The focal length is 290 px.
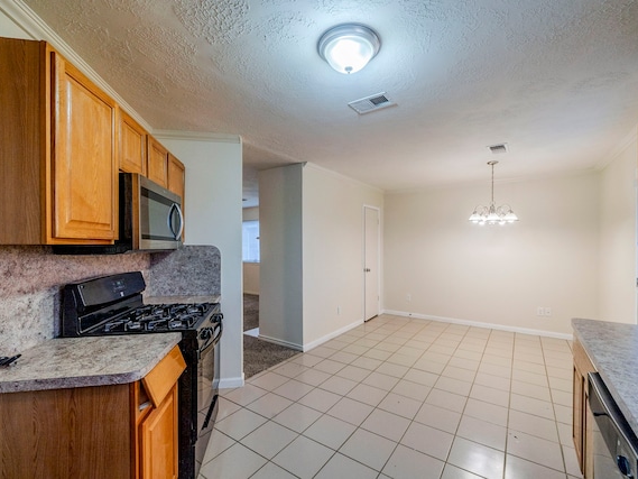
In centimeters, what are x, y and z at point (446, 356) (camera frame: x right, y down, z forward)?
(158, 143, 354)

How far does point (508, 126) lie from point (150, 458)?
10.8 ft

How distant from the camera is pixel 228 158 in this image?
2.81 meters

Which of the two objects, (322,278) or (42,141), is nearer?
(42,141)

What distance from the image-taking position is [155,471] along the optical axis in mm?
1296

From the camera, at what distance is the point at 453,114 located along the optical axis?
7.53ft

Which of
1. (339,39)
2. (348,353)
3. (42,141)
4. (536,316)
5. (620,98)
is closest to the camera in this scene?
(42,141)

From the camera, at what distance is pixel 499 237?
4560mm

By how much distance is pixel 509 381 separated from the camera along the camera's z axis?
2.88 m

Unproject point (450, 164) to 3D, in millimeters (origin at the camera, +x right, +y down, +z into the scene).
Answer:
(1687, -963, 3694)

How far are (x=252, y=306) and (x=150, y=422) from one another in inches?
206

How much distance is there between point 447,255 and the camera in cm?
500

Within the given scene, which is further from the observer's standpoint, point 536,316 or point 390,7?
point 536,316

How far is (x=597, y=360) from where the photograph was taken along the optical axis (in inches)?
51.9

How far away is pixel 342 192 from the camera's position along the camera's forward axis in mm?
4524

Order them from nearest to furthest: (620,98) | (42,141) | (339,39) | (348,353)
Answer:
(42,141) → (339,39) → (620,98) → (348,353)

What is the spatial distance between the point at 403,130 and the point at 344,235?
7.10 feet

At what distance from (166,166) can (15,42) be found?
1229mm

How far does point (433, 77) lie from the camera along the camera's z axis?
5.87ft

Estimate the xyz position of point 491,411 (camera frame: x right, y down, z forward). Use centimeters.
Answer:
(144, 143, 239)

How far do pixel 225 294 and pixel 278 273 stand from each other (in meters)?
1.16

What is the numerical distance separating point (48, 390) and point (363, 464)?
5.63 ft

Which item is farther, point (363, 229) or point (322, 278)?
point (363, 229)
